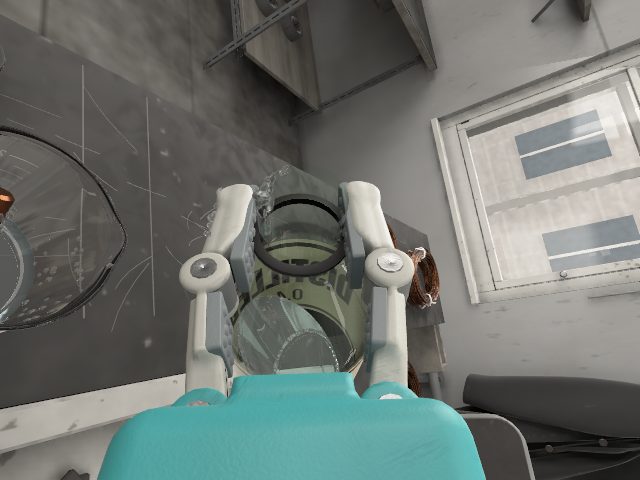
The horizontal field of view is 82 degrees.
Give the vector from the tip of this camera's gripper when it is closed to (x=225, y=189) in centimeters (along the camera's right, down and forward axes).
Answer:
(-2.4, -1.0, 0.0)

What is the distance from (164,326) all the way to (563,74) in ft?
5.783

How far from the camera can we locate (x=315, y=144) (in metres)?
2.029

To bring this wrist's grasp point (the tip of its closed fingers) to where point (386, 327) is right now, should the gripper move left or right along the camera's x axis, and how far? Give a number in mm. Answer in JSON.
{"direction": "right", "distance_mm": 22}

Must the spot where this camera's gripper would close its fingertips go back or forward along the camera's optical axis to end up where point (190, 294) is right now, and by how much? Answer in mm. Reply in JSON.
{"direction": "back", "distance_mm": 27}

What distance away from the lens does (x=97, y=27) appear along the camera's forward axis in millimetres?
1156

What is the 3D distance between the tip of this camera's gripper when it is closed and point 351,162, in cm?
182.0

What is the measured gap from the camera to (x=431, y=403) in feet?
0.194

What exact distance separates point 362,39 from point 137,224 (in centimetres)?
202.5

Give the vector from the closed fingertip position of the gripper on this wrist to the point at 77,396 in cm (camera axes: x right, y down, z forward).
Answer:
(-13.1, 9.4, 8.9)

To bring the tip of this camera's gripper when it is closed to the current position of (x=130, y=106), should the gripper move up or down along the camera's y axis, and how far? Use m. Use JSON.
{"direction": "up", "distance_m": 0.098}

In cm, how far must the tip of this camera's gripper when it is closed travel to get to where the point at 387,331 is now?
5.1

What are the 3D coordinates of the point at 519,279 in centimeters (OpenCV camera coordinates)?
(78.0, 15.4, 144.2)

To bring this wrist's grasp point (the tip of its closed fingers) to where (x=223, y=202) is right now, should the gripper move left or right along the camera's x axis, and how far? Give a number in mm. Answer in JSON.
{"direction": "left", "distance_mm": 23}

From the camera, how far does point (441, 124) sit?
66.94 inches

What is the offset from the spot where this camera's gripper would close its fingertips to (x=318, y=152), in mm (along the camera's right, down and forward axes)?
(-2, -471, 1891)

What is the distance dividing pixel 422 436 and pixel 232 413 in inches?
1.14

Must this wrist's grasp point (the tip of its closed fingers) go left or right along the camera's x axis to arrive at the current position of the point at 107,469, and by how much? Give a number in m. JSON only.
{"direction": "left", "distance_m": 0.023}

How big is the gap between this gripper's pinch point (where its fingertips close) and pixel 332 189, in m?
0.441

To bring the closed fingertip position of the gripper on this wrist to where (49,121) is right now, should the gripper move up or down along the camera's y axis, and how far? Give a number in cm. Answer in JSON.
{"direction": "up", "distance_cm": 6.9}
